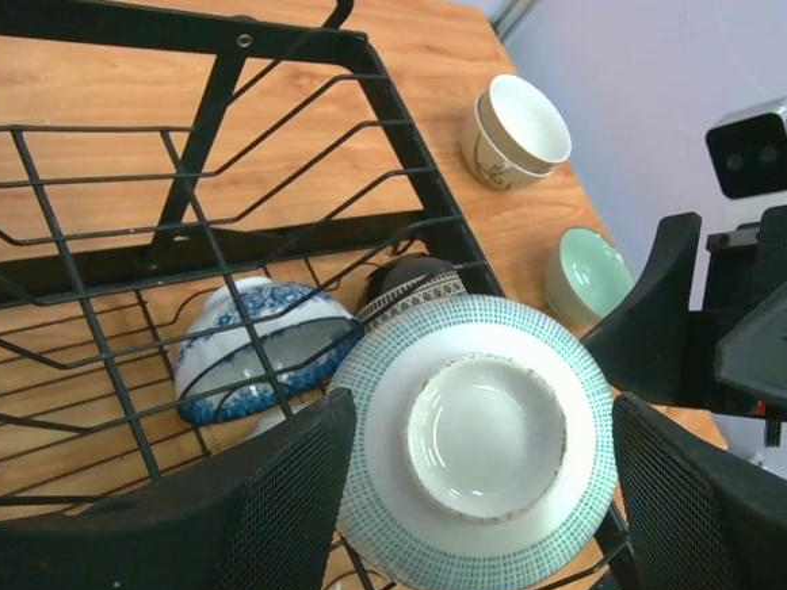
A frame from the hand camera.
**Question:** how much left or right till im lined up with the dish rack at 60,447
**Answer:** Left by 24 centimetres

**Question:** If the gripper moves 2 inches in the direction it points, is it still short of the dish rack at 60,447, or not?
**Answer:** Yep

